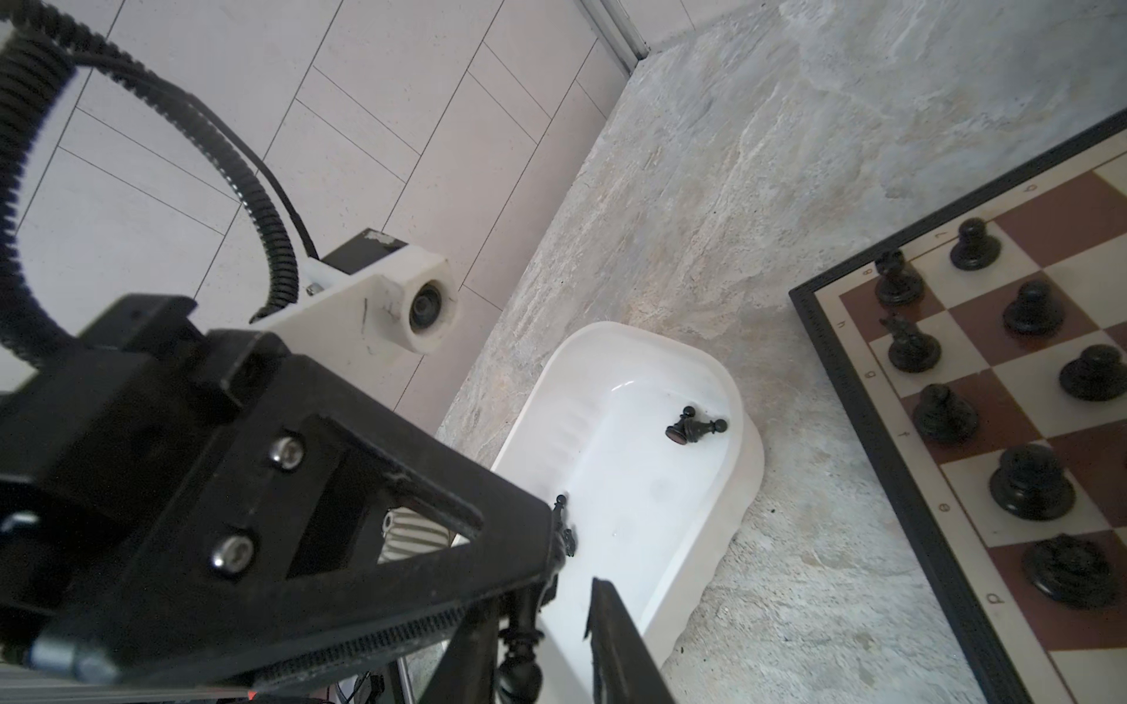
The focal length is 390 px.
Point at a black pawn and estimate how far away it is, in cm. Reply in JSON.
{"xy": [976, 250], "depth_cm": 17.9}
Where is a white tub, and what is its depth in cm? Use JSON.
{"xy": [659, 497], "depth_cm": 27.1}
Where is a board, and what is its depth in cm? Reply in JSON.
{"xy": [948, 521], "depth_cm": 16.0}
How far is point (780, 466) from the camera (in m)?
0.226
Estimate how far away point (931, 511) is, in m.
0.165
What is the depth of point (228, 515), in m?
0.079
